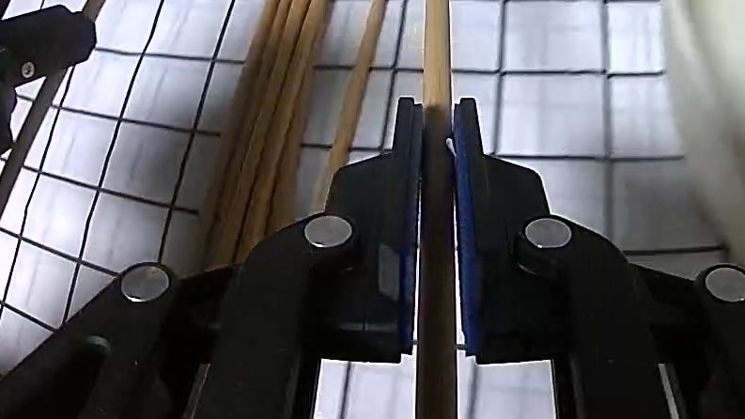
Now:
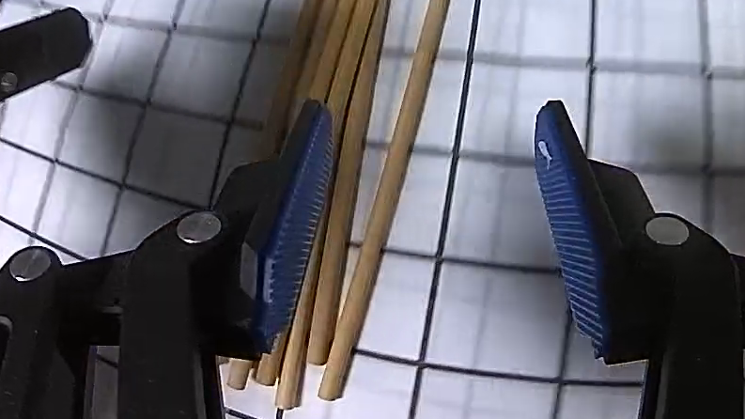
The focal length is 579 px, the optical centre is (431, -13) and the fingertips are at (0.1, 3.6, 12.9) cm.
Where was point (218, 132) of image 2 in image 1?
[161, 217]
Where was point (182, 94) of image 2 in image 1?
[129, 180]
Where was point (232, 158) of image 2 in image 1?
[173, 241]
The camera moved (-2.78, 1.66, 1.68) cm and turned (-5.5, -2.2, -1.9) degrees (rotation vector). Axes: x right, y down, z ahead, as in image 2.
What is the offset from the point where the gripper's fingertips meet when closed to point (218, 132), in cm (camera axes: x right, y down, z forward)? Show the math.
In image 1: (161, 217)
Lens distortion: too large to triangulate
Estimated depth ≈ 22.3 cm
Right of the camera ≈ -8.8 cm
Down from the camera ≈ 6.0 cm
Offset = (right, down, depth) - fingertips = (-8.8, 6.0, 22.3) - (0.1, 3.6, 12.9) = (-8.9, 2.4, 9.4) cm
Would closing now pinch that exact spot? no
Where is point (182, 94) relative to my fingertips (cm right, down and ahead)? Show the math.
In image 1: (129, 180)
Lens distortion: too large to triangulate
Estimated depth ≈ 23.5 cm
Right of the camera ≈ -11.0 cm
Down from the camera ≈ 4.7 cm
Offset = (right, down, depth) - fingertips = (-11.0, 4.7, 23.5) - (0.1, 3.6, 12.9) = (-11.1, 1.1, 10.6) cm
Would closing now pinch that exact spot? no
